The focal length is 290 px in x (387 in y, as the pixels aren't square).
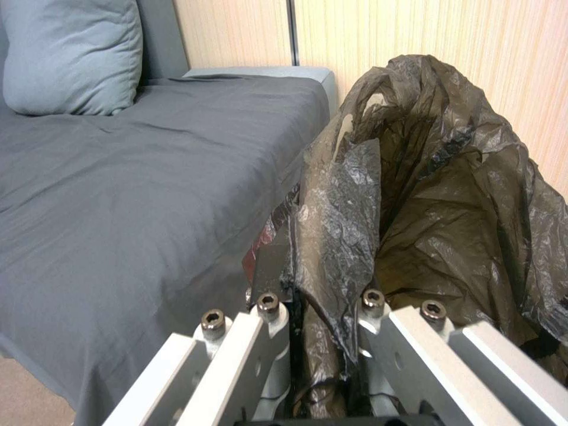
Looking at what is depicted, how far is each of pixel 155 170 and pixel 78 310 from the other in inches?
9.22

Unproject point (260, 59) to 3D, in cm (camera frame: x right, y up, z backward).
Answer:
(-6.6, 38.2, -91.7)

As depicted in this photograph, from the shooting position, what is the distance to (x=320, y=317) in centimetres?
10.4

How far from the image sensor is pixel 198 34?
0.972 metres

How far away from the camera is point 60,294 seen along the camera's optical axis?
328mm

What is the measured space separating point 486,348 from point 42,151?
82.5cm

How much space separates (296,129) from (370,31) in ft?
1.047

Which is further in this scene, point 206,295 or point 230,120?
point 230,120

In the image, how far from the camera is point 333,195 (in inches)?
5.04

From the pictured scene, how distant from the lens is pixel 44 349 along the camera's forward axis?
13.05 inches

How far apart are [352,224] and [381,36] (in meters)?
0.730

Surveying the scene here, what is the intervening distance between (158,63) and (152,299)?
2.629 ft

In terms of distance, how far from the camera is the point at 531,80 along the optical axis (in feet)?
2.058

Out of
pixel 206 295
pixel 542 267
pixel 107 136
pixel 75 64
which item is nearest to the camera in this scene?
pixel 542 267

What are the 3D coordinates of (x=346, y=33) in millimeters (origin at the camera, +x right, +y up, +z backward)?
(173, 368, -757)

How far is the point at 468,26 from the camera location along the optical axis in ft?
2.054

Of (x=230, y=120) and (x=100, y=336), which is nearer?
(x=100, y=336)

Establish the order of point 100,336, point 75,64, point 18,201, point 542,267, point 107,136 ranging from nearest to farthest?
1. point 542,267
2. point 100,336
3. point 18,201
4. point 107,136
5. point 75,64

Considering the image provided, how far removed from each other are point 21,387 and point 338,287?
79.9cm

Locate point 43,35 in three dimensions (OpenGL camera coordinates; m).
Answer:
(-0.680, 0.396, -0.819)

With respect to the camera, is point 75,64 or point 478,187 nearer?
point 478,187

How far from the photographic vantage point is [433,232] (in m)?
0.186

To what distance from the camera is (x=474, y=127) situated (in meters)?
0.152
